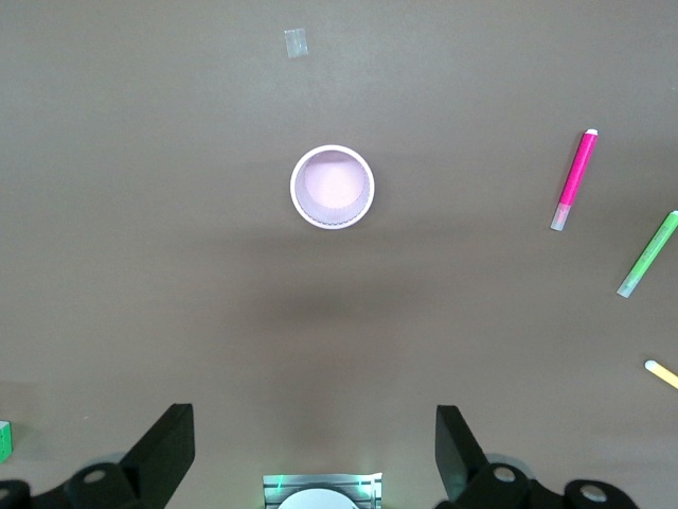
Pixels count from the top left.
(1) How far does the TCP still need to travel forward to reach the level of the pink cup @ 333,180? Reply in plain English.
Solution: For the fingertips to be even with the pink cup @ 333,180, the arm must advance 0.372 m.
